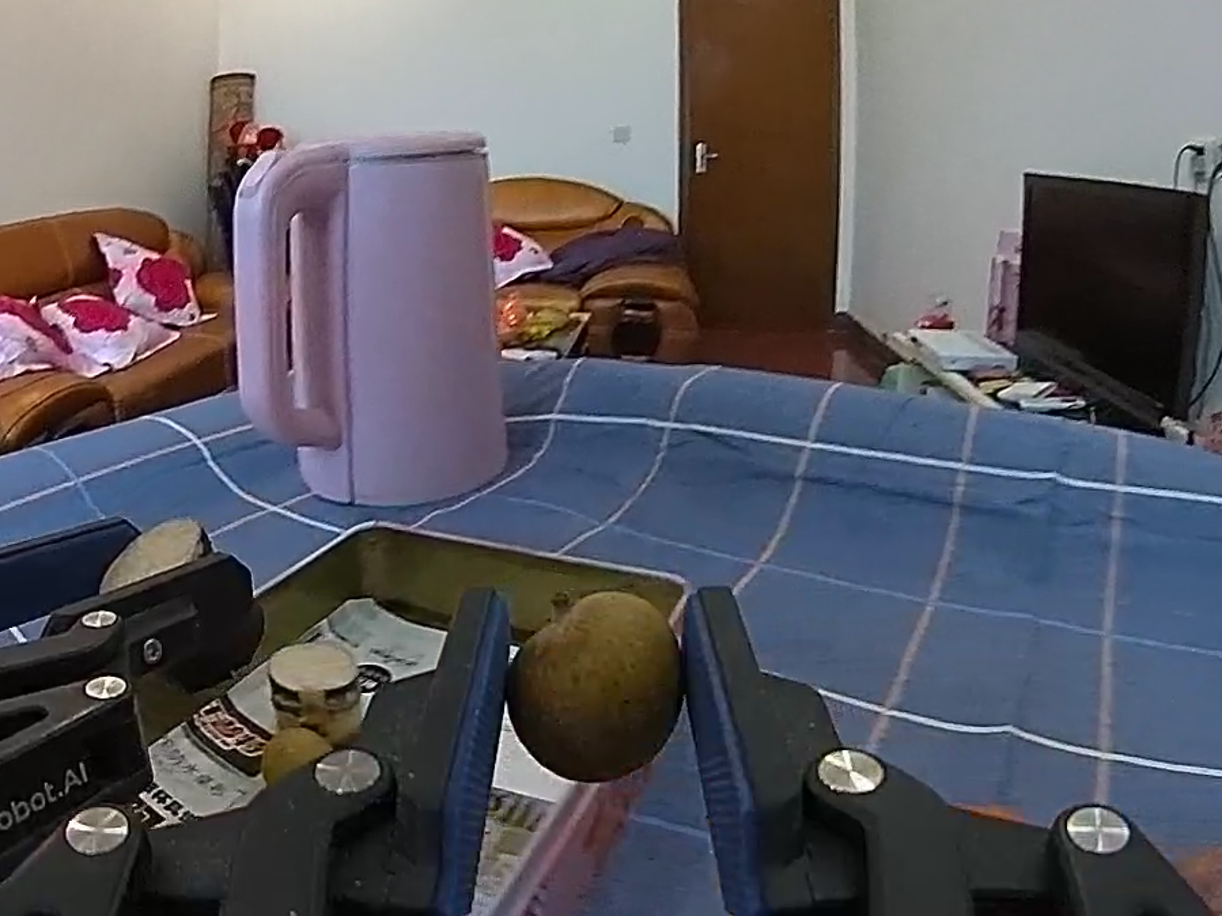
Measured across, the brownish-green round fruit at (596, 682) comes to 2.6 centimetres.
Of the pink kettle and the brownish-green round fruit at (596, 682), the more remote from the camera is the pink kettle.
